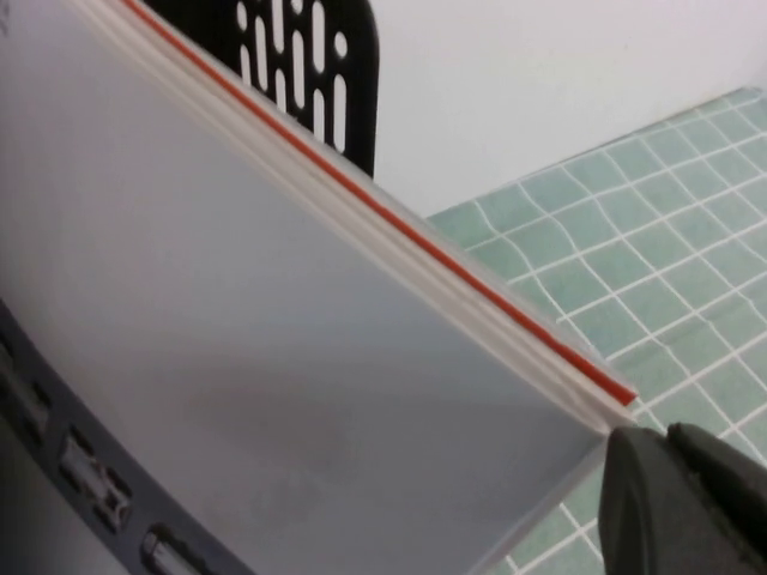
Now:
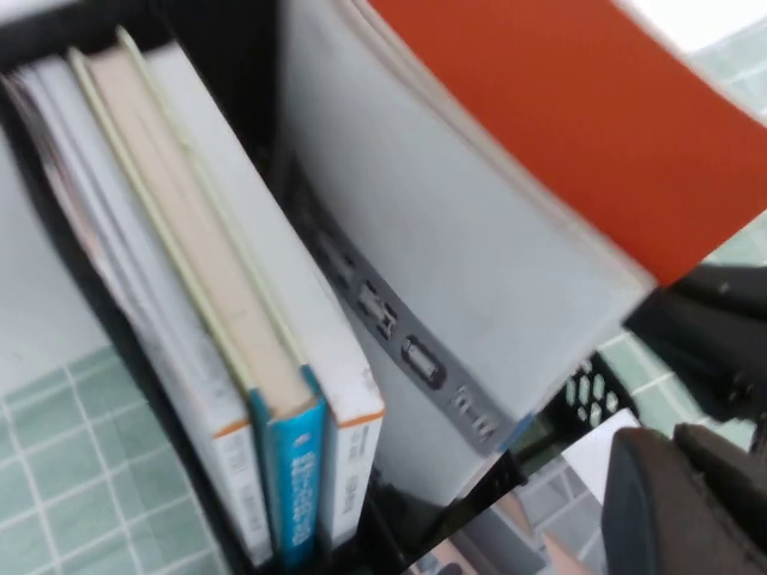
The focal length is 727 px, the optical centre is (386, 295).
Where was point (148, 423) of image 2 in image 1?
out of view
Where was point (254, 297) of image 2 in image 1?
out of view
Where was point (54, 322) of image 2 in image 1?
out of view
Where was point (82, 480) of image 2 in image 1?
out of view
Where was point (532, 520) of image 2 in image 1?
out of view
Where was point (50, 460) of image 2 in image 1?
out of view
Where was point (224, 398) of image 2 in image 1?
out of view
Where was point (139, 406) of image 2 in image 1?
out of view
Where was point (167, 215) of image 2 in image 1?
out of view
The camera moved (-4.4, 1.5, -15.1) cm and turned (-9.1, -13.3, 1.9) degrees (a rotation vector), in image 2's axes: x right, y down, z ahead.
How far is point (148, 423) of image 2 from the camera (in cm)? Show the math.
In image 1: out of view, so can't triangulate
Depth by eye ~ 56.3 cm
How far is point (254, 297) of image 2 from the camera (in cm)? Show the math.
In image 1: out of view, so can't triangulate
Depth by eye ~ 27.4 cm
